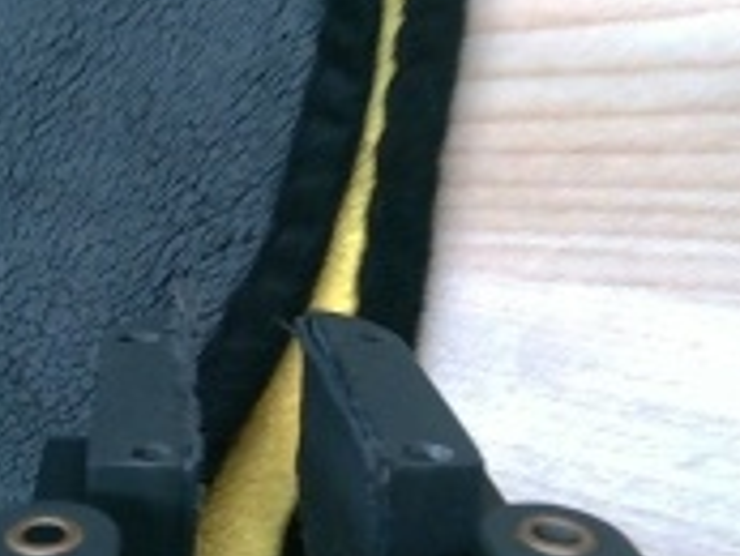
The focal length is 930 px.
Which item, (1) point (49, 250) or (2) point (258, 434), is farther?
(1) point (49, 250)

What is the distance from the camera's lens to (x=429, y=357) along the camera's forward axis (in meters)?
0.13

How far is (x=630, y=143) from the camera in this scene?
0.14 m

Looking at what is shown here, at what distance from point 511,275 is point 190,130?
0.06 meters

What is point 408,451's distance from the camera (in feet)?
0.25

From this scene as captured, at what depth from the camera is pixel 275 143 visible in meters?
0.15

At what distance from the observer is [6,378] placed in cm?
12.3

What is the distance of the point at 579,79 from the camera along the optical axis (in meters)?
0.15

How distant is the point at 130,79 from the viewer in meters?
0.15

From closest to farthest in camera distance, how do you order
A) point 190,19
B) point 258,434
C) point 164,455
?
point 164,455
point 258,434
point 190,19

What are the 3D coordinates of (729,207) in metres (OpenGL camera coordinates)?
(0.046, 0.009, -0.135)

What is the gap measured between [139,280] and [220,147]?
27 millimetres

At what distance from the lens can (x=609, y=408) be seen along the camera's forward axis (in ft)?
0.41

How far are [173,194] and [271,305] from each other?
0.088 ft

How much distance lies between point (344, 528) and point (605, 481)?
49 millimetres

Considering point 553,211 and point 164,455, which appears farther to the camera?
point 553,211

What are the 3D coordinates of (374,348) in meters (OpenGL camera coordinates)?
(0.000, -0.007, -0.095)

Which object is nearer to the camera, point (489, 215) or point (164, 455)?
point (164, 455)

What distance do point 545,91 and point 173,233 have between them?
5.9cm

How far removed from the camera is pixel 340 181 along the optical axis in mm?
142

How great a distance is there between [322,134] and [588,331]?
1.90 inches

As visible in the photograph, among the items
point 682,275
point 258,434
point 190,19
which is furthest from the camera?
point 190,19

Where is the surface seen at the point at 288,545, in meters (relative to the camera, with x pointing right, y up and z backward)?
(-0.010, -0.033, -0.114)
